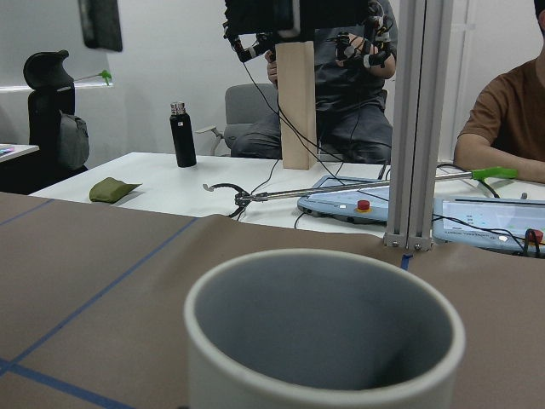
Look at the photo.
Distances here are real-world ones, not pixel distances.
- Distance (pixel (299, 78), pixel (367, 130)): 38 cm
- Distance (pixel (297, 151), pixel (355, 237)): 68 cm
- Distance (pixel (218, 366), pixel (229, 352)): 6 cm
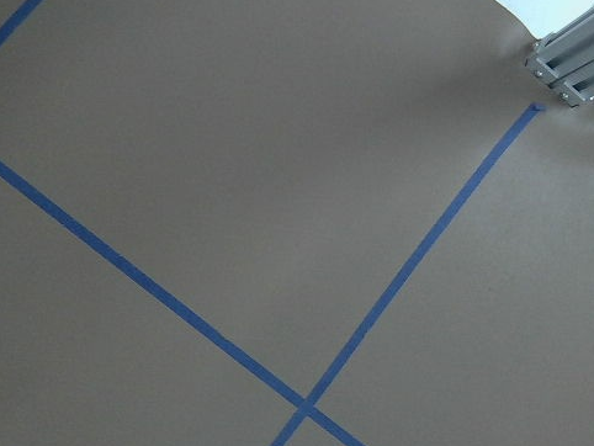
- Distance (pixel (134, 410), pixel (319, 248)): 21 cm
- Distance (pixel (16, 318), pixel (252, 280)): 19 cm
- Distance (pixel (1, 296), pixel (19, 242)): 5 cm
